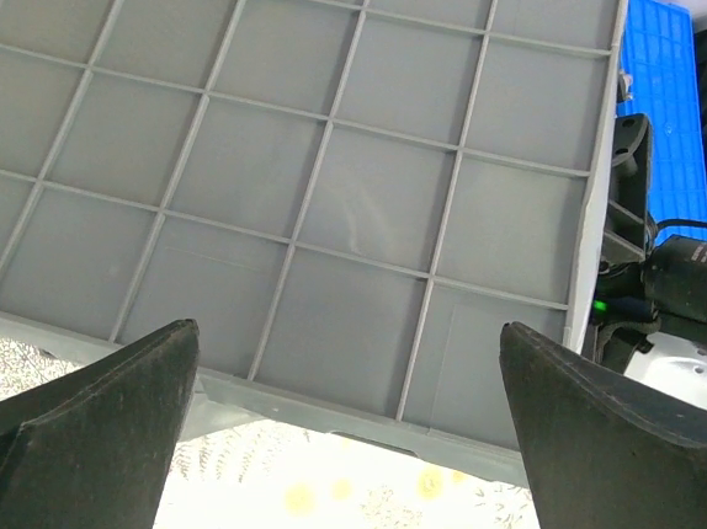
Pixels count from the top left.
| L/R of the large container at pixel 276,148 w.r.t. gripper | Left. |
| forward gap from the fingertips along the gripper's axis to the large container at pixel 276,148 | 8.3 cm. |
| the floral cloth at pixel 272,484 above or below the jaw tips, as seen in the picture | Below. |
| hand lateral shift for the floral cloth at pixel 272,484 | 6.7 cm to the left. |
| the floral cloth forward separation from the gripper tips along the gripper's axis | 5.3 cm. |
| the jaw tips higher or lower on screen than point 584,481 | Higher. |
